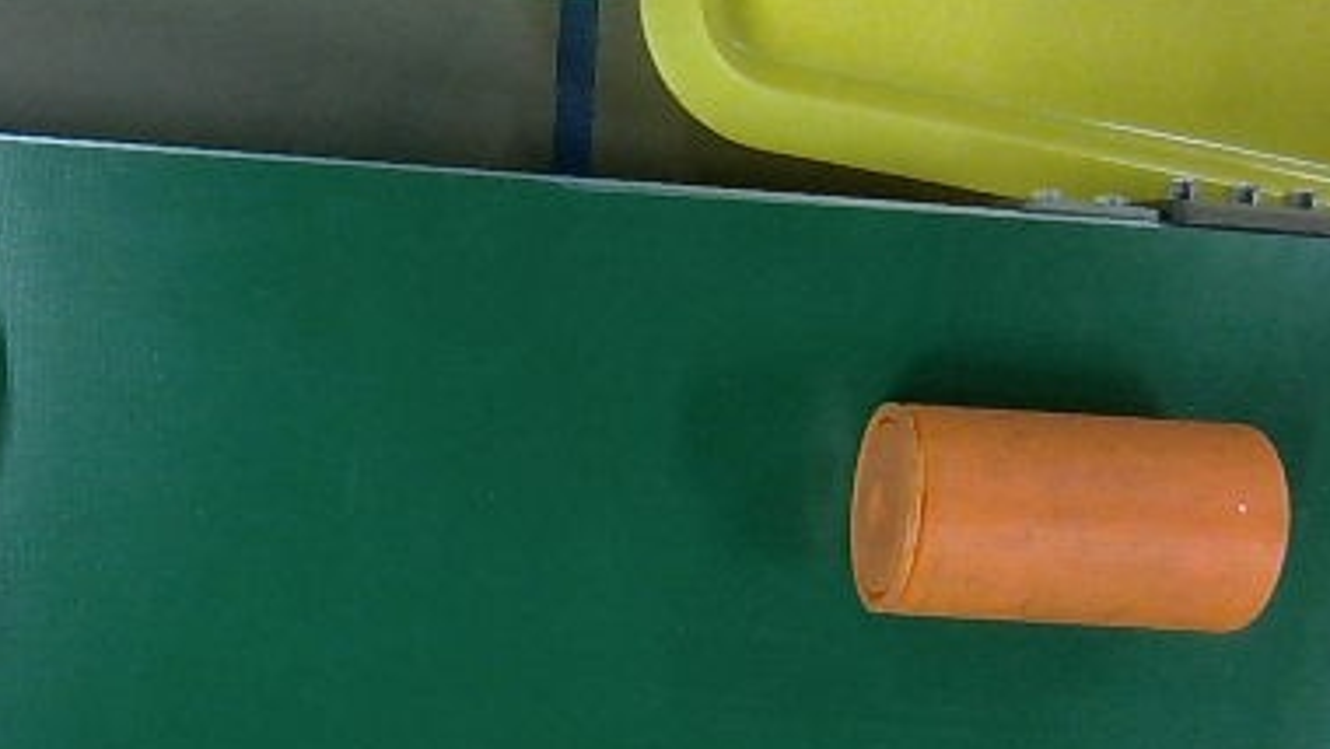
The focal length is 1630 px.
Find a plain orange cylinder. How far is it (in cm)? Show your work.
Position in the image: (1083, 519)
Opposite edges: (851, 506), (1285, 532)
Apparent span = √((1285 - 851)² + (532 - 506)²) = 435 px
True span ≈ 8.9 cm
Depth = focal length × true span / apparent span = 1630 × 8.9 / 435 = 33.3 cm
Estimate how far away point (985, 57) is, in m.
0.415
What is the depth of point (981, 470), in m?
0.340
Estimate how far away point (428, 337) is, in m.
0.359
